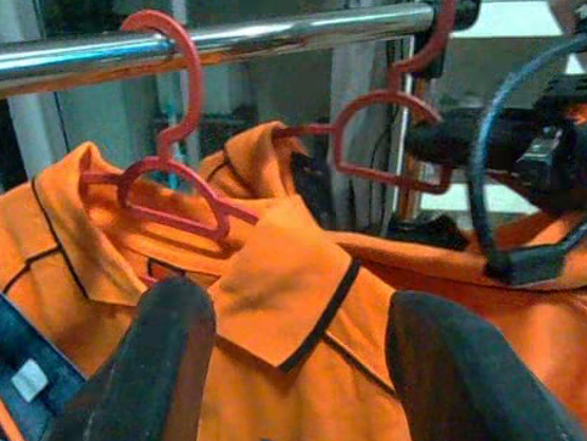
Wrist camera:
The range offset of the spot at (408, 205) beyond the spot at (527, 186) is 164 mm.
The spot at (201, 236) and the spot at (9, 88) are 125 mm apart.
The spot at (408, 205) and the spot at (56, 301) sit about 276 mm from each other.
The Euclidean distance from the spot at (418, 7) to the spot at (527, 186) measures 164 mm.
As far as I can tell, the spot at (62, 221) is 295 mm from the camera.
Relative to the camera, the spot at (418, 7) sits at a depth of 352 mm.
In this image, the depth of the spot at (9, 88) is roughly 196 mm.
The range from the camera to the spot at (201, 236) is 285 mm.
